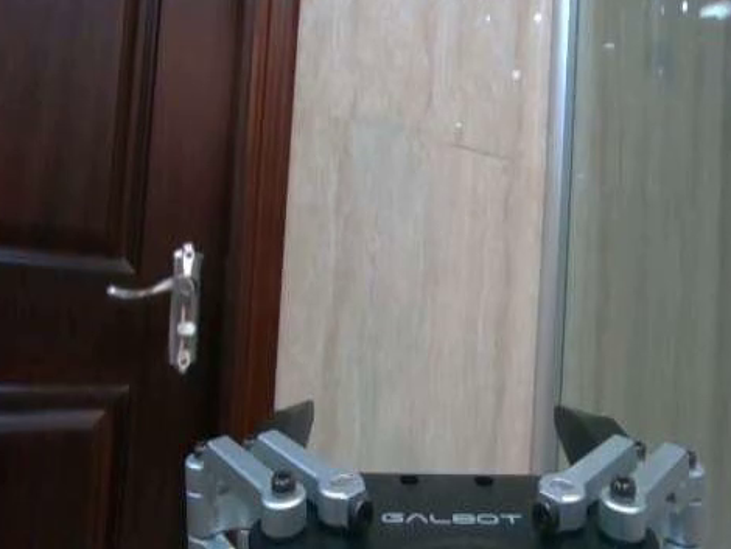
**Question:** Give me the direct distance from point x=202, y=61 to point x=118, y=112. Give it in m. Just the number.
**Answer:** 0.135

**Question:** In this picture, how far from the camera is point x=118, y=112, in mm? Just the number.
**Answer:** 767

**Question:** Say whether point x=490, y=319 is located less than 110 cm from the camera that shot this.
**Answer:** yes

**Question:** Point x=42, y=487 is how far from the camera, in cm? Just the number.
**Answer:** 74.8

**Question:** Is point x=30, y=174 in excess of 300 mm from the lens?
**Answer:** yes

